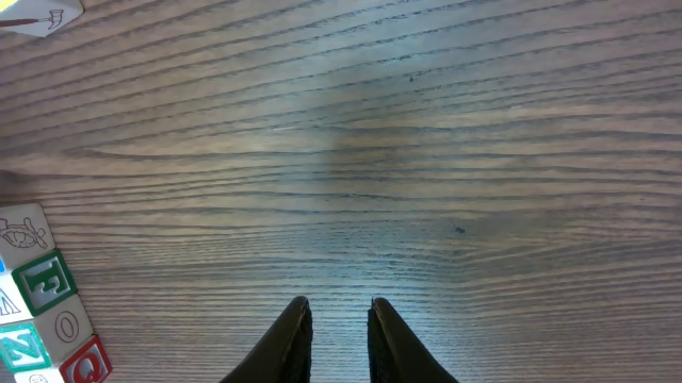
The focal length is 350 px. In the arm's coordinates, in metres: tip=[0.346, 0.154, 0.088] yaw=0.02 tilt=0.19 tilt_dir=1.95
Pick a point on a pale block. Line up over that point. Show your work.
Pale block: pixel (27, 240)
Where the gripper would land: (350, 211)
Gap right in the image ≈ -0.184 m
Gap up in the image ≈ -0.021 m
Image right, in the arm's axes = (cos(yaw), sin(yaw)) = (cos(0.02), sin(0.02)) = (1.000, 0.020)
Image up, in the arm's axes = (-sin(yaw), cos(yaw)) = (-0.020, 1.000)
Move = gap right × image right + gap up × image up = -0.184 × (1.000, 0.020) + (-0.021) × (-0.020, 1.000) = (-0.184, -0.025) m
Goal = tip + move = (0.346, 0.154) + (-0.184, -0.025) = (0.162, 0.129) m
Distance to move = √((-0.184)² + (-0.025)²) = 0.186 m
Lined up before moving (within 0.02 m)? 0.186 ≥ 0.02, so no
